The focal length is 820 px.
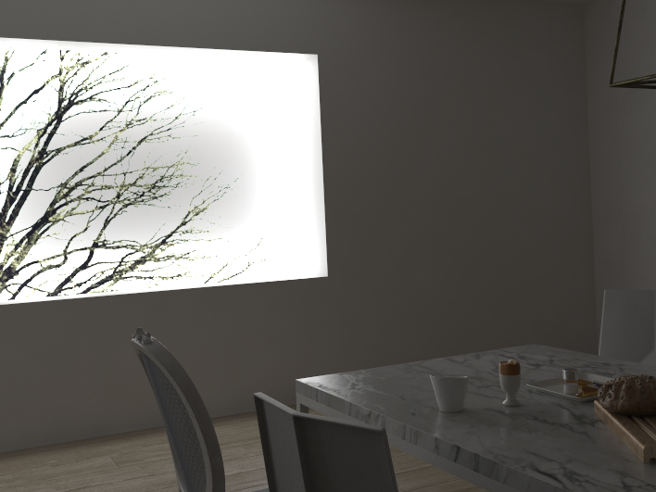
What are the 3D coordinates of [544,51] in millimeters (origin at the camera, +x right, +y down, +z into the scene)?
(1428, -1284, 5324)

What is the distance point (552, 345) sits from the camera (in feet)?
17.7

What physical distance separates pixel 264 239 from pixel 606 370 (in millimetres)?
2958

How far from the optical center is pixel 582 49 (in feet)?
17.9

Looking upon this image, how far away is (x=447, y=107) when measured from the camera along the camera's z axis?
5.00 metres

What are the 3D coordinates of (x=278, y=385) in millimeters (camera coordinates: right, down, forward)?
(-270, 767, 4561)

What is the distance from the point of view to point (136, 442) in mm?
3988

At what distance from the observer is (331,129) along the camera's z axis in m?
4.67

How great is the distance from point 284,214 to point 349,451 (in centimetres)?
379

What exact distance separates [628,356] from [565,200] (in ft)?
9.20

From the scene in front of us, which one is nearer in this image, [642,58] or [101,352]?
[101,352]

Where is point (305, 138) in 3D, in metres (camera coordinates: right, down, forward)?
(-0.14, -0.66, 5.05)

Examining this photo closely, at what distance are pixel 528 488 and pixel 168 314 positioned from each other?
3.09 m

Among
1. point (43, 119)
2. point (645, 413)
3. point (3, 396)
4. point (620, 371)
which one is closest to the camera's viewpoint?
point (645, 413)

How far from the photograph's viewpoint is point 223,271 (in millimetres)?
4839

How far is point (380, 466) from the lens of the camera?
1216mm

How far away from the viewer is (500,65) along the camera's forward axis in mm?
5173

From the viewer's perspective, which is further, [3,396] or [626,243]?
[626,243]

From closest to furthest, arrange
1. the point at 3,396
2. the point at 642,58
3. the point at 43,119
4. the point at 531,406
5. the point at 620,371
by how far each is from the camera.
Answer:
the point at 531,406
the point at 620,371
the point at 3,396
the point at 43,119
the point at 642,58

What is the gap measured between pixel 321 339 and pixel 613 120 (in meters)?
2.42

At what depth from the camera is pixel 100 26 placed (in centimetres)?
412

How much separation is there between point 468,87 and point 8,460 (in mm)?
3278

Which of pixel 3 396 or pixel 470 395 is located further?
pixel 3 396
